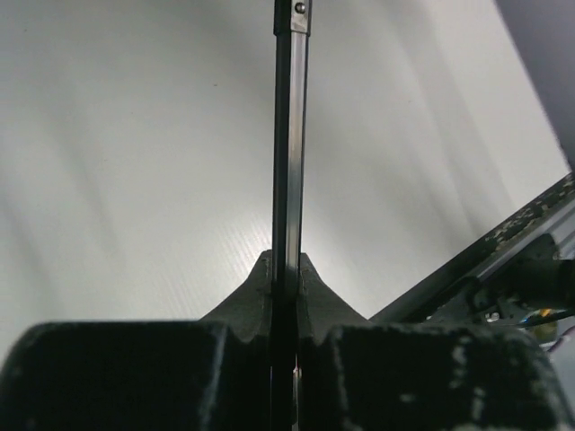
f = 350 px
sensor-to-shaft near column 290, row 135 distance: 8.6 cm
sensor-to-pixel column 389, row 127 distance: 43.9 cm
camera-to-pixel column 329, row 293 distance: 9.8 cm
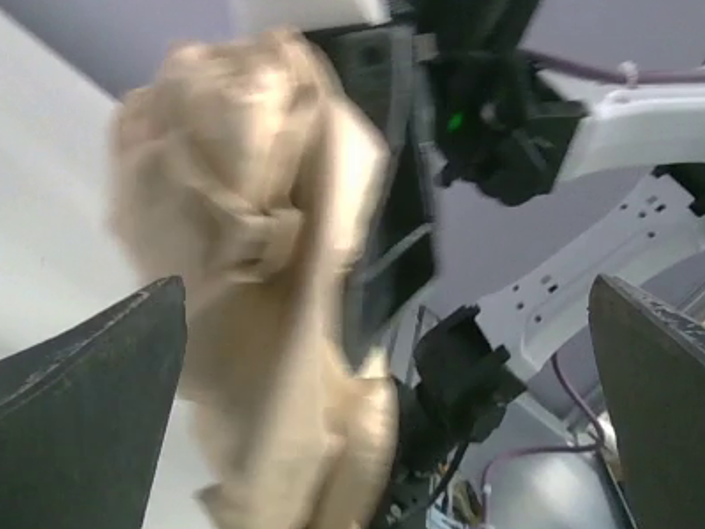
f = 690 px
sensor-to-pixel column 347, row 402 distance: 19.7 cm
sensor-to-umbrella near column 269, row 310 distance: 17.1 cm
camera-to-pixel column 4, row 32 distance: 76.7 cm
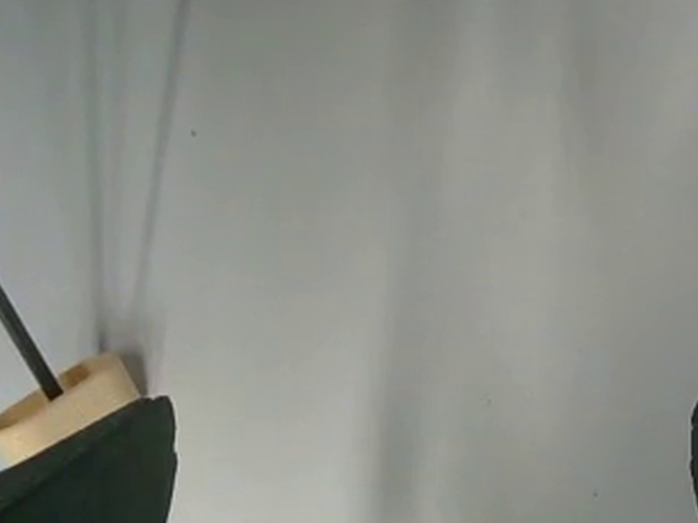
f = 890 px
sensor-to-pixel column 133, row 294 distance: 39.6 cm
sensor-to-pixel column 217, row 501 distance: 33.7 cm
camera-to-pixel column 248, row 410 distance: 34.3 cm
